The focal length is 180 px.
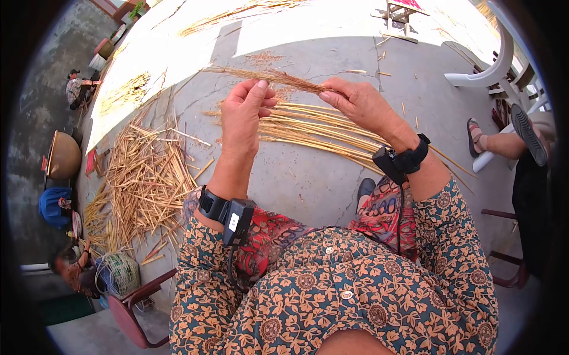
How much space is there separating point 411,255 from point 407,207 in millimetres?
114

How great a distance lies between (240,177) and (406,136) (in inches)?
9.73

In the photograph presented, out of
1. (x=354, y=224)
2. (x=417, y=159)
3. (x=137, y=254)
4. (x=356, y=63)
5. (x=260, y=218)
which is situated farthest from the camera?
(x=137, y=254)

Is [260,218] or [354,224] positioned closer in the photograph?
[260,218]

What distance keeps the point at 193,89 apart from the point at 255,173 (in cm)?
65.4

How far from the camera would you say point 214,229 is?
252 millimetres

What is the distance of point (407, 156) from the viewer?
0.222 meters

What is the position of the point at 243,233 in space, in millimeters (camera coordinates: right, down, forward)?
(-56, 67, 243)

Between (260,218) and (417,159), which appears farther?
(260,218)

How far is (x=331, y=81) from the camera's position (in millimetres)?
233

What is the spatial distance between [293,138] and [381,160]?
1.618ft

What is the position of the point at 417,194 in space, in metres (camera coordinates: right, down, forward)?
(0.219, 0.016, 0.242)

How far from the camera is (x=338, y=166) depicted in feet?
2.350

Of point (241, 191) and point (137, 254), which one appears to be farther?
point (137, 254)

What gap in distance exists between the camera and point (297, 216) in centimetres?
72.7

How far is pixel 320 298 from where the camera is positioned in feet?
0.654

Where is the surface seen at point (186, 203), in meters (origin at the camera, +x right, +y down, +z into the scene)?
(-0.187, 0.036, 0.311)

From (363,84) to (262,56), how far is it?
85.0cm

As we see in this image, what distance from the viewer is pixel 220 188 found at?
0.809ft

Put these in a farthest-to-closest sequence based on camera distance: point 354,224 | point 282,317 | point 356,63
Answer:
point 356,63, point 354,224, point 282,317

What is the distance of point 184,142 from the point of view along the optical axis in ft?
2.750

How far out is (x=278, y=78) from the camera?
0.788ft

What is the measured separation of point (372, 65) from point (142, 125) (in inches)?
56.54
